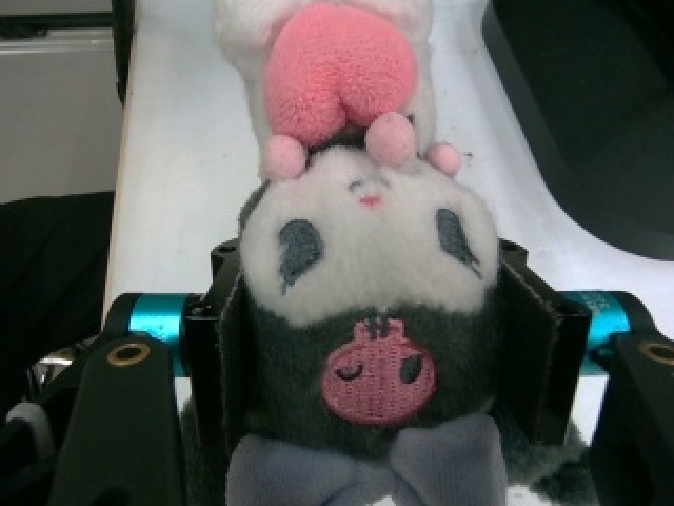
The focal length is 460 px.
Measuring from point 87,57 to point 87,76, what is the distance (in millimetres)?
82

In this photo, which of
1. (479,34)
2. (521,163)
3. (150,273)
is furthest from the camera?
(479,34)

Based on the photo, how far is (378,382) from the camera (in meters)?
0.06

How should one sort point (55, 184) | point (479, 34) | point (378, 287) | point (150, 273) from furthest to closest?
1. point (55, 184)
2. point (479, 34)
3. point (150, 273)
4. point (378, 287)

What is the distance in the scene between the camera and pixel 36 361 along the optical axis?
0.45 meters

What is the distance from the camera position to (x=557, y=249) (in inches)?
12.18

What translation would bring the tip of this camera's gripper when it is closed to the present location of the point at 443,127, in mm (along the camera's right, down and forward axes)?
(78, -103, 244)

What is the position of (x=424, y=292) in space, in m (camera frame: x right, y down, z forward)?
(0.012, 0.005, 0.064)

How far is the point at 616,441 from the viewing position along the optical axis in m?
0.07

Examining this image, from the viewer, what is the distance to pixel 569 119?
0.36 metres

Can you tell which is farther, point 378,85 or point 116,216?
point 116,216

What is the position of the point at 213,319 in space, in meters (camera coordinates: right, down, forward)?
(-0.017, 0.009, 0.064)

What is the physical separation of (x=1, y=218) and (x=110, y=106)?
0.95m

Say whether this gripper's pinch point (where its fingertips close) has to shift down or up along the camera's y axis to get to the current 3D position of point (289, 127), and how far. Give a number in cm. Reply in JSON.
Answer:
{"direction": "up", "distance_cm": 2.6}

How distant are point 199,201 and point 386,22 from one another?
26.9 cm

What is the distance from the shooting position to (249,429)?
0.07m

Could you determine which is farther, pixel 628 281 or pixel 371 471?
pixel 628 281

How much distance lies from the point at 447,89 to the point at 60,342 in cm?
43.8

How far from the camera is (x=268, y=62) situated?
0.242 ft

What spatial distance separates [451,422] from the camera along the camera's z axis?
67 millimetres

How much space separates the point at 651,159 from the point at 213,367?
383mm

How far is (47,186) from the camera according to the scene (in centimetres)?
114.2

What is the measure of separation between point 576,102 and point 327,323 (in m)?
0.38

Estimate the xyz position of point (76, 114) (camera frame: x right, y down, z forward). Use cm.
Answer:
(-73.2, -38.8, 124.8)

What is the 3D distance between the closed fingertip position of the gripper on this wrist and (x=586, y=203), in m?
0.25

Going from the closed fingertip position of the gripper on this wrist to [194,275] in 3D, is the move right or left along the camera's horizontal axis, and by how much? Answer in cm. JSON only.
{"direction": "left", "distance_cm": 9.7}

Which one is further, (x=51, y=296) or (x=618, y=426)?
(x=51, y=296)
